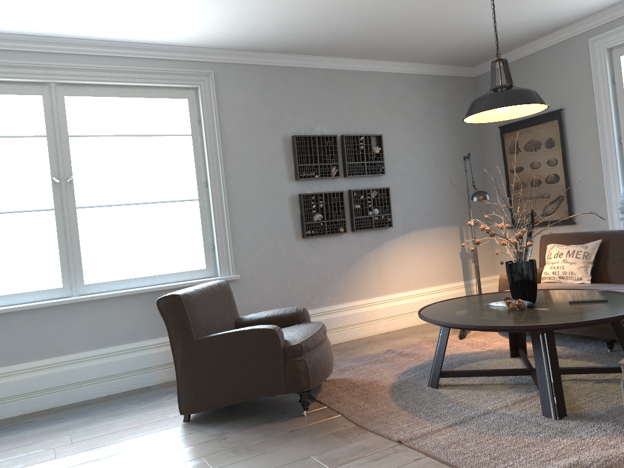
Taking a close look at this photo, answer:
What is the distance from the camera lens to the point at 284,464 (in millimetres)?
2544

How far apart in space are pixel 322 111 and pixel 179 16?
5.65ft

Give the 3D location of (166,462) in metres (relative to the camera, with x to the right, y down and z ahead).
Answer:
(-0.73, 1.17, 2.72)

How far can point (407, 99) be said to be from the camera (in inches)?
226

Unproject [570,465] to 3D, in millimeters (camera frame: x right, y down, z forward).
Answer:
(1030, 935, 2152)

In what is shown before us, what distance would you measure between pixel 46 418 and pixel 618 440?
11.3ft

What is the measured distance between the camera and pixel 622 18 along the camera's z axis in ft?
15.4

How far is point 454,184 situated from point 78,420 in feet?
14.2

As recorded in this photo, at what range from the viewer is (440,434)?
2.67m

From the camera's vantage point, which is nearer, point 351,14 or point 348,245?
point 351,14

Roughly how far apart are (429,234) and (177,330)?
10.8 feet

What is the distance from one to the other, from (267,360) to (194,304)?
0.59 meters

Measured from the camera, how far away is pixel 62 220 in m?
4.13

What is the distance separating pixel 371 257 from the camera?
5.41m

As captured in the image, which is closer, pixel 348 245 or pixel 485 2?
pixel 485 2

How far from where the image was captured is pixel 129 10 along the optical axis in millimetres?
3742

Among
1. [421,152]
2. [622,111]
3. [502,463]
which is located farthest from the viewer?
[421,152]

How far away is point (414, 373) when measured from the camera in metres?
3.74

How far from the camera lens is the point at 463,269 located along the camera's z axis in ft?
19.6

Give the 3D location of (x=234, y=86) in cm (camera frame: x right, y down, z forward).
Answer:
(-69, -129, 481)

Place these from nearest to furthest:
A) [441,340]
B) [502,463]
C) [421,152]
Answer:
1. [502,463]
2. [441,340]
3. [421,152]

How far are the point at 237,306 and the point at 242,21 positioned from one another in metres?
2.34
